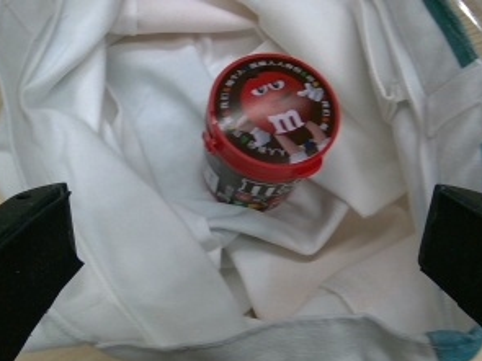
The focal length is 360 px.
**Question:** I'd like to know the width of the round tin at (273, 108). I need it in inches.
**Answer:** 2.3 in

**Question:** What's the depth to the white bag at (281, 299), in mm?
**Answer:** 195 mm

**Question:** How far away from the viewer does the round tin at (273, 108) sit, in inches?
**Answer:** 6.5 in

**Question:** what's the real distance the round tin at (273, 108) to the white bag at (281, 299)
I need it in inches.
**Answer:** 4.0 in

